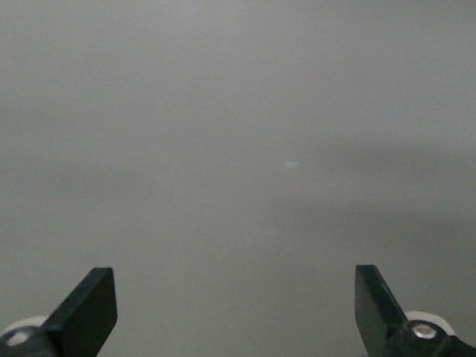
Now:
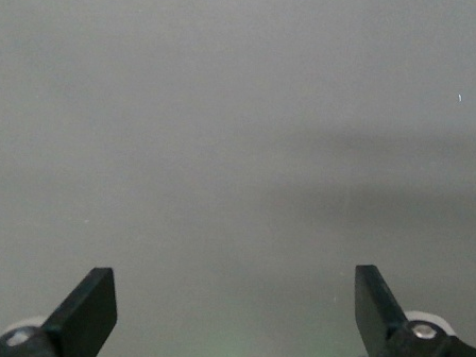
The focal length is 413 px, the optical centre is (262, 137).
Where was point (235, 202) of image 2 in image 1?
[65, 254]
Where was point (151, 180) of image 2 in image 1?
out of view
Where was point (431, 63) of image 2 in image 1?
[260, 125]
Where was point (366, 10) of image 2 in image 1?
[190, 65]
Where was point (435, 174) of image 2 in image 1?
[268, 243]
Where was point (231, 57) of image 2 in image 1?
[57, 105]
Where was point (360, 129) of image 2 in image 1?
[189, 189]
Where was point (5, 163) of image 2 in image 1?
out of view
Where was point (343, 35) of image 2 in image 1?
[168, 90]
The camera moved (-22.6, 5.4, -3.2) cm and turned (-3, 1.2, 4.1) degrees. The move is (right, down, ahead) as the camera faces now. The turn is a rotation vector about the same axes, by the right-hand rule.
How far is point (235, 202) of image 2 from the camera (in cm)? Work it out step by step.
Match in image 1: (65, 254)
Lens distortion: small
Without the rotation = (65, 254) rotated by (3, -1.2, -4.1) degrees = (65, 246)
Disparity in x = 65 - 235 = -170 px
Pixels from centre = 65 - 262 = -197 px
Depth = (focal length * move right - pixels from centre * move ahead) / disparity = (413 * (-22.6) - (-197) * (-3.2)) / (-170) = (-9333.8 - 630.4) / (-170) = -9964.2 / (-170) = 58.6 cm
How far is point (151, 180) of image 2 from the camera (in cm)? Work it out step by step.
Match in image 1: out of view, so can't triangulate
Estimated depth ~ 58.3 cm
